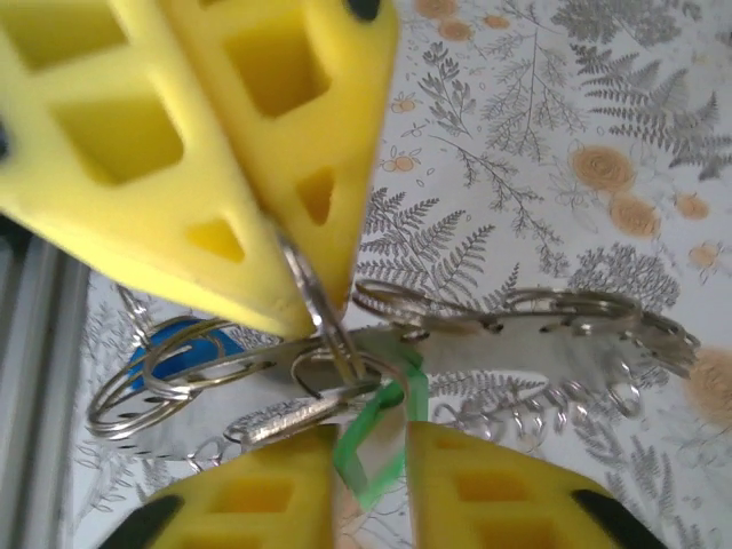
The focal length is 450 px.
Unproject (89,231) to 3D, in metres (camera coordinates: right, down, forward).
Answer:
(-0.029, -0.004, 0.045)

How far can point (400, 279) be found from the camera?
0.248m

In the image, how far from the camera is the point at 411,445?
0.265 feet

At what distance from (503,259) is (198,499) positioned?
221 mm

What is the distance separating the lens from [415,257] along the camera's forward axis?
25.6 cm

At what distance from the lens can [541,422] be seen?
0.208 m

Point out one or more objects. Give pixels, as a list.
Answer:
- blue key (172, 349)
- green key (387, 440)

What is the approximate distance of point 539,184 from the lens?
11.18 inches

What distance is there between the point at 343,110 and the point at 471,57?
347mm

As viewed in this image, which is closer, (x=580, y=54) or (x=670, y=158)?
(x=670, y=158)

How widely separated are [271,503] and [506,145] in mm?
285

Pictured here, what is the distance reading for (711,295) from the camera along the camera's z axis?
242mm

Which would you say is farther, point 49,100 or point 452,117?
point 452,117

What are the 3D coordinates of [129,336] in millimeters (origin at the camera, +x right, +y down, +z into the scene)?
(-124, 33, 230)

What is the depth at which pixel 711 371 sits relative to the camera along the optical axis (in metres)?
0.221

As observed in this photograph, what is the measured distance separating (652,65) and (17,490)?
1.602ft

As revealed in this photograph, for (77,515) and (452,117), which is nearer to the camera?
(77,515)

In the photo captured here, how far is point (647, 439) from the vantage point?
20.4 centimetres
